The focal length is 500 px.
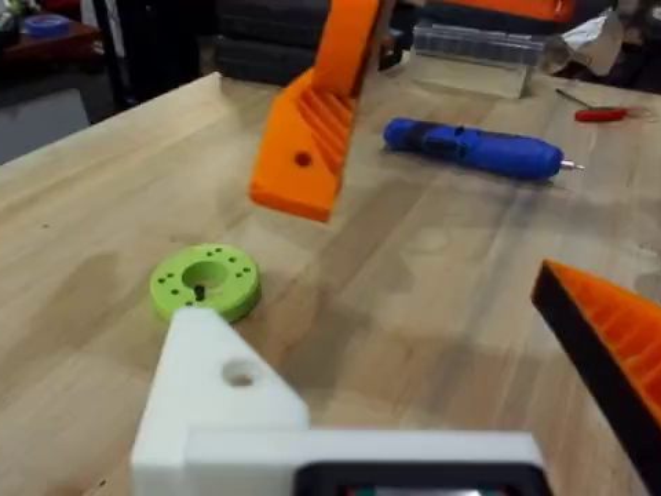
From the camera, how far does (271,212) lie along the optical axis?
52.1cm

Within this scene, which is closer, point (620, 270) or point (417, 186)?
point (620, 270)

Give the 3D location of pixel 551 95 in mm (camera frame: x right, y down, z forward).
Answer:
(351, -242, 817)

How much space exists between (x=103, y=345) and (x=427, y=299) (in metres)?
0.259

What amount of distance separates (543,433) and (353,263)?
0.669ft

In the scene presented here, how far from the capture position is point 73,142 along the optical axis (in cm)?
63.5

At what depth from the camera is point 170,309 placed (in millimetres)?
376

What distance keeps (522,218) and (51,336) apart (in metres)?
0.451

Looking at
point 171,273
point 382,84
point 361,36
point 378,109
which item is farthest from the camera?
point 382,84

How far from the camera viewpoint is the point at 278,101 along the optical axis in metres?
0.244

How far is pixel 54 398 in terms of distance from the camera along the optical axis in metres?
0.330

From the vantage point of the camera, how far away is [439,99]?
31.03 inches

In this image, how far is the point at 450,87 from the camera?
0.834 meters

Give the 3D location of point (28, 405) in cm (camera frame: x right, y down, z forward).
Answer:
(-20.2, 10.5, 32.4)

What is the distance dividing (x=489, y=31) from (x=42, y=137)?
1.289 metres

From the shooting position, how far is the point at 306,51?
771 mm

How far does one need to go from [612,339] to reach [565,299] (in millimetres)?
22

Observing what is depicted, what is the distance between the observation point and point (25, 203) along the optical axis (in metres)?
0.519

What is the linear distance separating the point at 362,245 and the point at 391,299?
0.252 feet

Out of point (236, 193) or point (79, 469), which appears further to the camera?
point (236, 193)

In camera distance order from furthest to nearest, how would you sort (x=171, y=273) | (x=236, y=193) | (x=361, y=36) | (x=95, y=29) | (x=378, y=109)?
(x=95, y=29), (x=378, y=109), (x=236, y=193), (x=171, y=273), (x=361, y=36)

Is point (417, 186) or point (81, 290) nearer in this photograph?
point (81, 290)

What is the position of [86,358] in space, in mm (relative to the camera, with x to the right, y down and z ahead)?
(-179, 81, 358)
